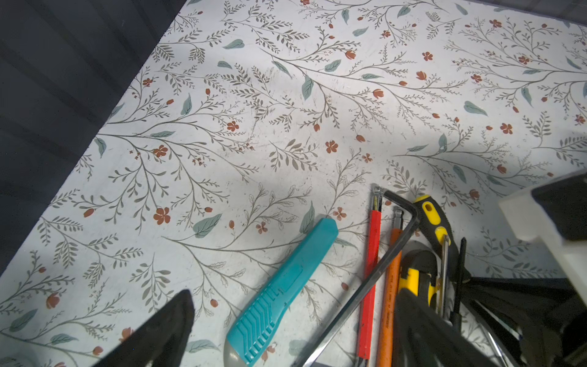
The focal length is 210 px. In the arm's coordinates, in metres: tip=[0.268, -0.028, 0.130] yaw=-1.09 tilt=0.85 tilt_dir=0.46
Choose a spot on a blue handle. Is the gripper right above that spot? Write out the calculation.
Blue handle: at (251, 333)
Going straight down, the gripper lands at: (290, 287)
Offset right in the picture: about -0.035 m
Offset up in the picture: about -0.034 m
Picture right, in the arm's axes = (cos(yaw), sin(yaw)) = (cos(-1.09), sin(-1.09)) = (0.462, -0.887)
Picture up, in the arm's axes = (-sin(yaw), cos(yaw)) = (0.887, 0.462)
Move = offset right * picture right + offset up * picture up = -0.035 * (0.462, -0.887) + (-0.034) * (0.887, 0.462) = (-0.046, 0.015) m
Target = tip + move = (0.268, -0.028) + (-0.046, 0.015) = (0.222, -0.013) m
Distance to move = sqrt((-0.046)^2 + 0.015^2) = 0.048 m
Lined up (within 0.02 m)? 0.048 >= 0.02, so no
